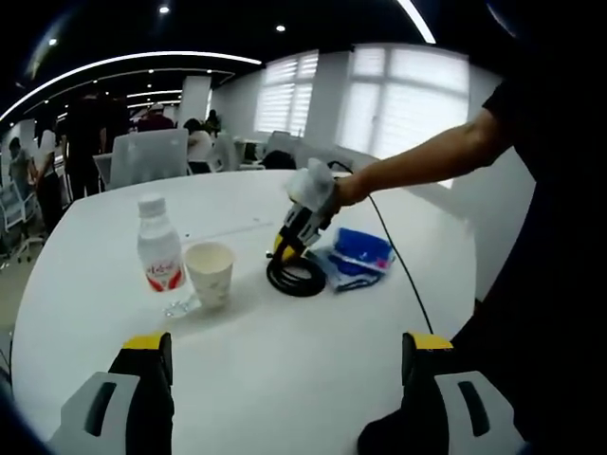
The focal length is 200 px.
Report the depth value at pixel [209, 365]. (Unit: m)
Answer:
0.197 m
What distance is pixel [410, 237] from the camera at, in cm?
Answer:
55.6 cm
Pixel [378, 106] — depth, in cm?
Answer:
187.8 cm
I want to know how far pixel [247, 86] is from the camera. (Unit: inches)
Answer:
146.6 in
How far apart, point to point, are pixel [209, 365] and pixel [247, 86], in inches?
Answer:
207.9 in
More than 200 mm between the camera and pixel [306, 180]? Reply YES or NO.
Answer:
YES
